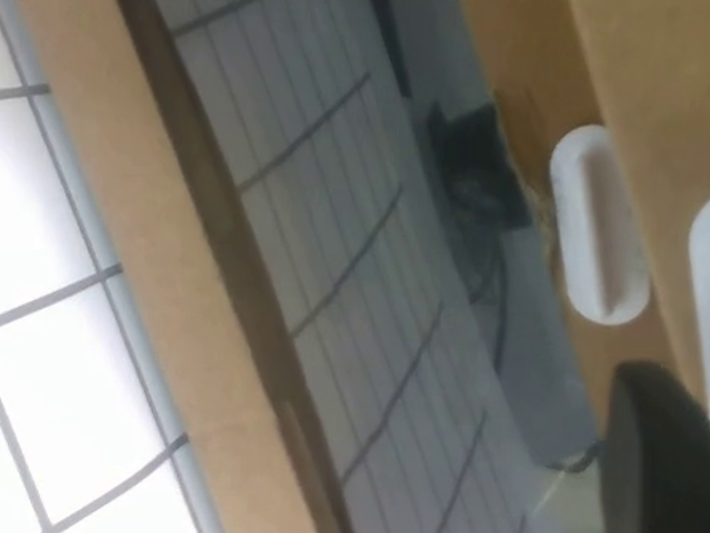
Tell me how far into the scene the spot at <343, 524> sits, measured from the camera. about 241mm
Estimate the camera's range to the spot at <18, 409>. about 220mm
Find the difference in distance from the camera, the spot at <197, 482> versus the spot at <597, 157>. about 74mm
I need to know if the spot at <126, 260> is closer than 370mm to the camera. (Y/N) Y
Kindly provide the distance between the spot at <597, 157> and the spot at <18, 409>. about 138mm
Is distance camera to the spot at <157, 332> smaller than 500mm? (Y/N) Y
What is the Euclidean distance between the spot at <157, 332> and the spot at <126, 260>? about 20mm
